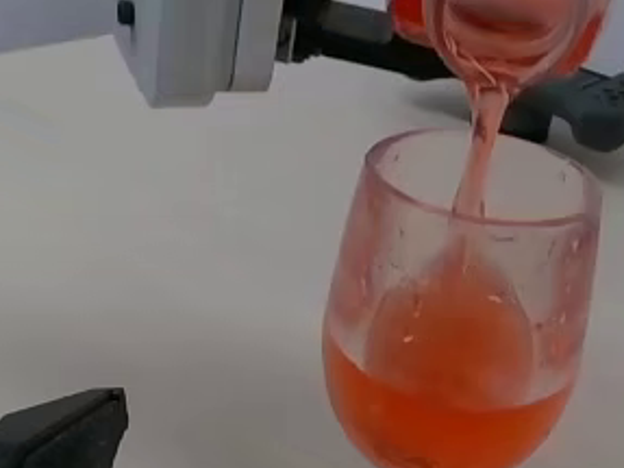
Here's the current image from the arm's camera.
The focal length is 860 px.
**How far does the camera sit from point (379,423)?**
Maybe 21.8 cm.

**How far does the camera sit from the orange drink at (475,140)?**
Maybe 22.5 cm.

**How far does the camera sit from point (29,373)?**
Maybe 39.2 cm.

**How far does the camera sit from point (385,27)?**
Maybe 24.8 cm.

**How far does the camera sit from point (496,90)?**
Maybe 22.7 cm.

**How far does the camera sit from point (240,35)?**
Maybe 20.1 cm.

